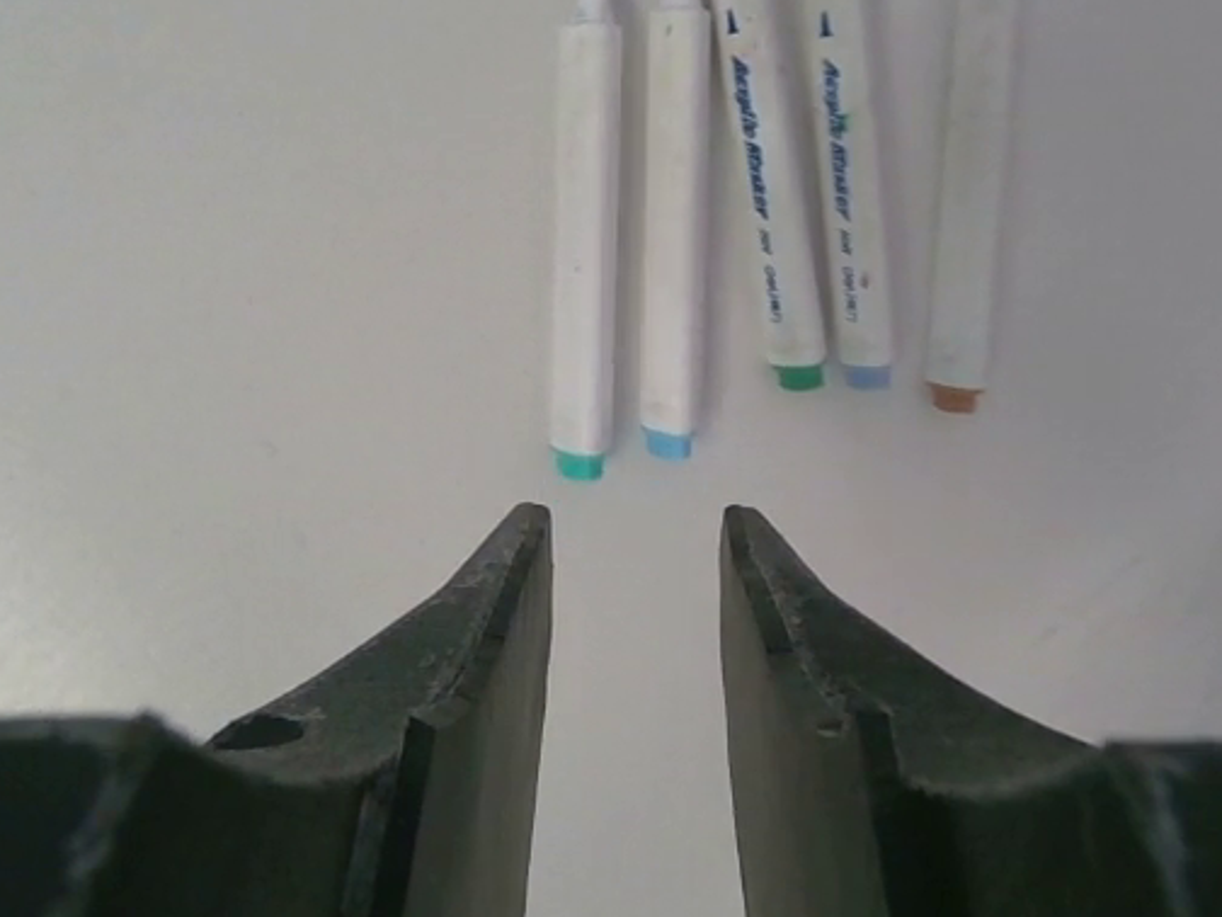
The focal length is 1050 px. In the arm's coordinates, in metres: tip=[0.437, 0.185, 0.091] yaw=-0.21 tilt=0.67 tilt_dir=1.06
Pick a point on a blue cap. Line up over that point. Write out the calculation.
Blue cap: pixel (665, 445)
Where the gripper would land: (555, 392)
Error right in the image ≈ 0.024 m
Error up in the image ≈ -0.013 m
Image right, in the arm's axes = (cos(yaw), sin(yaw)) = (cos(-0.21), sin(-0.21)) = (0.978, -0.208)
Image up, in the arm's axes = (-sin(yaw), cos(yaw)) = (0.208, 0.978)
Move = error right × image right + error up × image up = 0.024 × (0.978, -0.208) + (-0.013) × (0.208, 0.978) = (0.021, -0.018) m
Goal = tip + move = (0.437, 0.185) + (0.021, -0.018) = (0.458, 0.167) m
Distance to move = √(0.021² + (-0.018)²) = 0.028 m
Lined up to begin with (within 0.02 m)? 0.028 ≥ 0.02, so no
